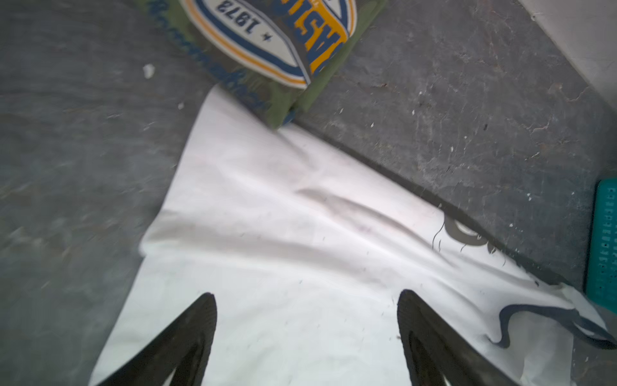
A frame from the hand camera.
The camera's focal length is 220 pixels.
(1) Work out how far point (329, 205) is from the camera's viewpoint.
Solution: Point (329, 205) sits about 22.6 cm away.
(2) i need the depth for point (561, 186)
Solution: 33.8 cm, roughly.
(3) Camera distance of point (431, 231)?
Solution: Maybe 26.7 cm.
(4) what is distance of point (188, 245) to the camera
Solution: I'd say 19.1 cm.
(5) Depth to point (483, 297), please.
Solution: Close to 29.7 cm.
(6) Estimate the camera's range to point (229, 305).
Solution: That's 20.2 cm.
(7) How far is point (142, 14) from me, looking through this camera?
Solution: Roughly 17.5 cm.
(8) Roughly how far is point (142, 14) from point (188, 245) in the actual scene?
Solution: Around 18.2 cm.
